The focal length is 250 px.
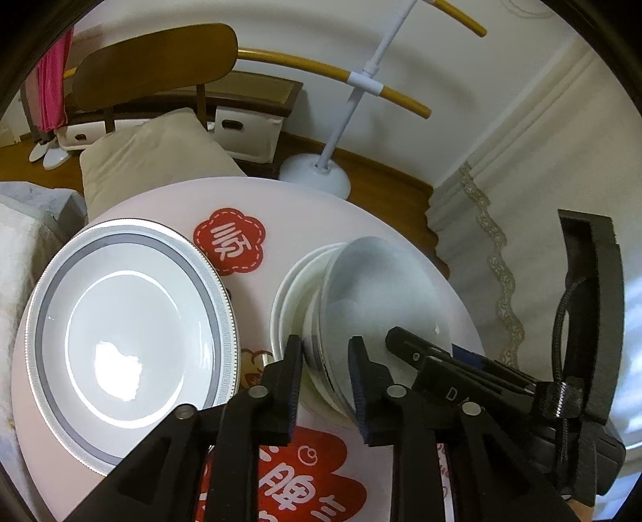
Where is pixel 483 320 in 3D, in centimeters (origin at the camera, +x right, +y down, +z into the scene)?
(69.1, 16.0, 90.5)

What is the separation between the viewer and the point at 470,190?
1043mm

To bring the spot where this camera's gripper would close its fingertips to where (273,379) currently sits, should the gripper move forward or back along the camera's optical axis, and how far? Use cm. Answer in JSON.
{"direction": "back", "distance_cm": 3.7}

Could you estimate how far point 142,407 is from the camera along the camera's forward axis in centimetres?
14.8

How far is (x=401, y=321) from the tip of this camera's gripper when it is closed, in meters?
0.087

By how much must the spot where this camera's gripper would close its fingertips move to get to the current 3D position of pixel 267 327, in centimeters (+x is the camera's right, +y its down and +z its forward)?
(-4.7, 0.5, 8.8)

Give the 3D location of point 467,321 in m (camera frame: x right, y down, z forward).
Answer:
(0.195, 0.052, 0.292)

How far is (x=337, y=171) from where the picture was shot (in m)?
1.228

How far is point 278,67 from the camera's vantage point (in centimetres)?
85.9

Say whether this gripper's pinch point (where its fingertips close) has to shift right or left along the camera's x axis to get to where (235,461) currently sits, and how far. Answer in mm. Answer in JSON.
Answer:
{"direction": "left", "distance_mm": 22}

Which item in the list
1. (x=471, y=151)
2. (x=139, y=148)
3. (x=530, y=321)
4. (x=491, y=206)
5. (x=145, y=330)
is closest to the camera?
(x=145, y=330)

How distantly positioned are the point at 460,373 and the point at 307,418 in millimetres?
132

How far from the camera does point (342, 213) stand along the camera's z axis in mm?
295

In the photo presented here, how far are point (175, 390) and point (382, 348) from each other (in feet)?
0.543

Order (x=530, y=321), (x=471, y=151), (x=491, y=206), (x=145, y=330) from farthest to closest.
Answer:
(x=471, y=151) > (x=491, y=206) > (x=530, y=321) > (x=145, y=330)

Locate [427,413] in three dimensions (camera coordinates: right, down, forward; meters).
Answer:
(0.036, 0.044, 0.071)

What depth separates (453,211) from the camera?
3.826ft

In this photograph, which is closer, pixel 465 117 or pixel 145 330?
pixel 145 330

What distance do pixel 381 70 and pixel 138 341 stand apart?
133.2 centimetres

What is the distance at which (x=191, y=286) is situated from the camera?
17.7 cm

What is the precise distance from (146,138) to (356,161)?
1.171 meters

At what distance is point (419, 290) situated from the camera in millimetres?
189

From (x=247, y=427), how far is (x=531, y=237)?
1091 mm

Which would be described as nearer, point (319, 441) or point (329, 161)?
point (319, 441)

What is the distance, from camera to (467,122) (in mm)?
1001

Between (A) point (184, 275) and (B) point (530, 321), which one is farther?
(B) point (530, 321)

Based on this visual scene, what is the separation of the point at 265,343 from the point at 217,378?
0.063m
